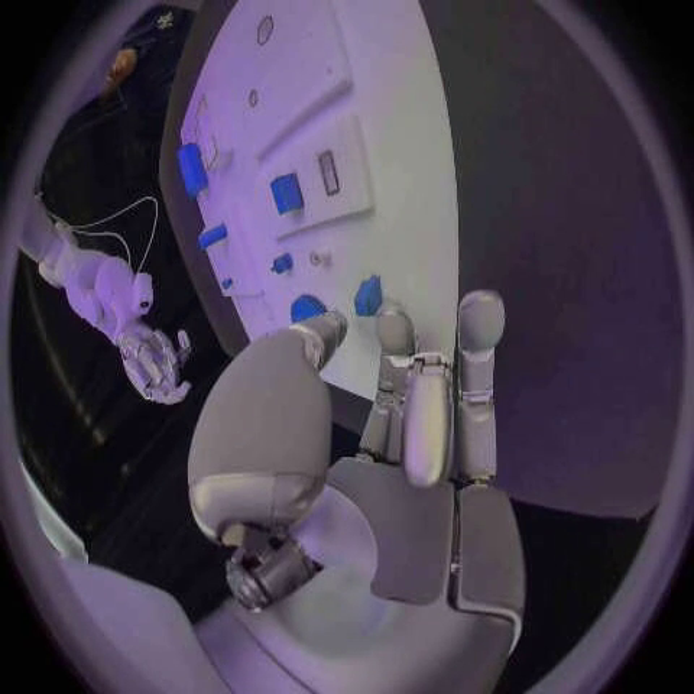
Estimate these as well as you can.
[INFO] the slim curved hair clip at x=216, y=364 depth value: slim curved hair clip not visible
[INFO] board position in the image: x=392, y=130
[INFO] distance from camera to the surface at x=460, y=226: 9.5cm
[INFO] greater camera distance (the surface at x=425, y=181, the surface at x=367, y=308): the surface at x=367, y=308
